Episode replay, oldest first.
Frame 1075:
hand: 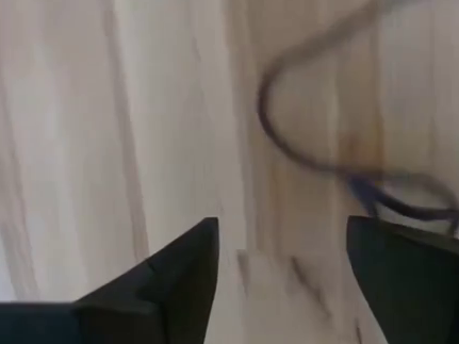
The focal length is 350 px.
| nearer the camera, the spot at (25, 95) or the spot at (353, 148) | the spot at (353, 148) |
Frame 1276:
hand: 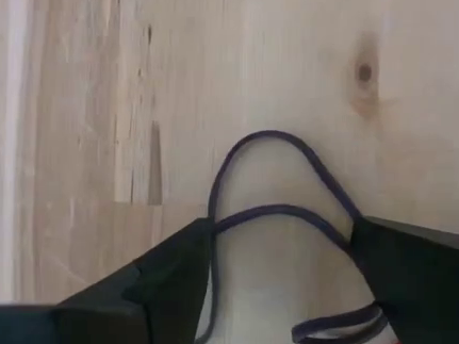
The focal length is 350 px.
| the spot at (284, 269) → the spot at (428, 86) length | 73 mm |
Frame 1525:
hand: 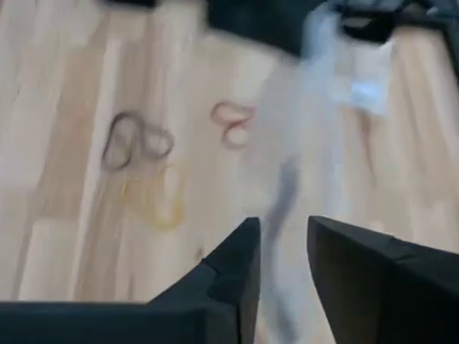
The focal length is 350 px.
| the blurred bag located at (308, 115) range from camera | 467 mm |
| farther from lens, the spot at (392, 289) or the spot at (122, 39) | the spot at (122, 39) |
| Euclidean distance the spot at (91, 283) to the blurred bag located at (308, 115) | 331 mm |
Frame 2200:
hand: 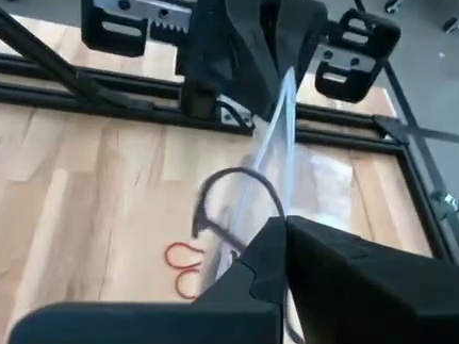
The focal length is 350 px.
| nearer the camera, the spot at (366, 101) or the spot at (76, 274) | the spot at (76, 274) |
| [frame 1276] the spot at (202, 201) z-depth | 116 mm |
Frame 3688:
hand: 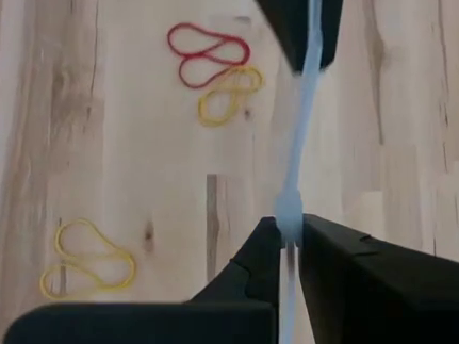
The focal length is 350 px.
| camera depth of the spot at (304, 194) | 327 mm |
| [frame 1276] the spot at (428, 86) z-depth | 103 mm |
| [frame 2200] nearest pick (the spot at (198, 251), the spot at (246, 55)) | the spot at (246, 55) |
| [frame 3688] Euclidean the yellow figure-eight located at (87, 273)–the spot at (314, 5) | 280 mm |
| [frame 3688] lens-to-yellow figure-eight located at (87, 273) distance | 297 mm |
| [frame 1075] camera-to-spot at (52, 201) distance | 177 mm |
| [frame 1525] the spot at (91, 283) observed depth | 351 mm |
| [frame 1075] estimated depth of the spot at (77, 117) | 160 mm |
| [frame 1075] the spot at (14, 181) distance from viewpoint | 185 mm |
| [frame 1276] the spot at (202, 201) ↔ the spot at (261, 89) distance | 42 mm |
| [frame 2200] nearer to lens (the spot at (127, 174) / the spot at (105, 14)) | the spot at (105, 14) |
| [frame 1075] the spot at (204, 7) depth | 126 mm |
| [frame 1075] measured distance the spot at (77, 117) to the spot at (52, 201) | 47 mm |
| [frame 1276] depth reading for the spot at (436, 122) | 102 mm |
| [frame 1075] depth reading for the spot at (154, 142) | 146 mm |
